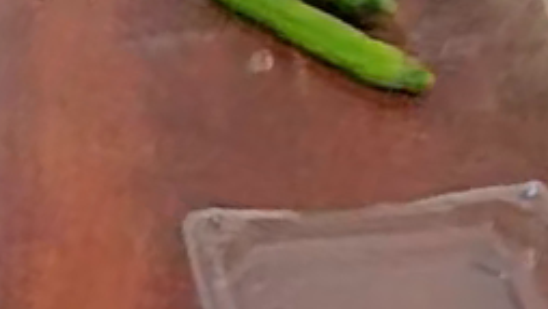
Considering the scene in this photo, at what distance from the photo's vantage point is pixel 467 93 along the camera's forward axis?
0.540 meters

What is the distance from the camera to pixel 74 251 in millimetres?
439

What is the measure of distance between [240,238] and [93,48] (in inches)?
4.84

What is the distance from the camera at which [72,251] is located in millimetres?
439

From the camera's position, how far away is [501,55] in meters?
0.558

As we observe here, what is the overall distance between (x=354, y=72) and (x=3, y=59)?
14.3cm

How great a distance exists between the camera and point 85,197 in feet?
1.504

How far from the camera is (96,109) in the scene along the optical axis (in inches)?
19.31

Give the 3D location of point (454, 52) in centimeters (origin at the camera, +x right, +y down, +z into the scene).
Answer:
(7.9, -4.4, 56.0)

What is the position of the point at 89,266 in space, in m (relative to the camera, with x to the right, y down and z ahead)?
(-0.064, 0.039, 0.436)

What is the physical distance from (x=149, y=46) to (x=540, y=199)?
174mm

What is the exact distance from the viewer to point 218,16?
0.534 metres

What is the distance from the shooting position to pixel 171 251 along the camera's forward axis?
44.8 centimetres

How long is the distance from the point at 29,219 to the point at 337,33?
0.511ft

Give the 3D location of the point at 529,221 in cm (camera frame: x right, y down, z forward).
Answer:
(9.1, 2.4, 45.8)

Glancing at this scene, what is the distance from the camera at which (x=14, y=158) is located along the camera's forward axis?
1.510 ft
